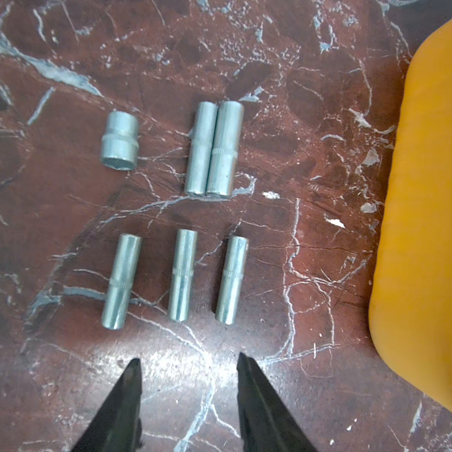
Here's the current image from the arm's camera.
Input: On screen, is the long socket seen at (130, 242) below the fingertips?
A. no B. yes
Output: A
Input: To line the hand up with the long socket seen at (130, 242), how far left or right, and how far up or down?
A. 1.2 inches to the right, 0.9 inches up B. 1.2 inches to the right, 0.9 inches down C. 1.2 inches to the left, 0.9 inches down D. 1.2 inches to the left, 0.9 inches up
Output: D
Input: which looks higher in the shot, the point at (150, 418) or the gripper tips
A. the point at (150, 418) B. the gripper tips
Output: B
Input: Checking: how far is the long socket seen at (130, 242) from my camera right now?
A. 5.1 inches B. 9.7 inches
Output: A
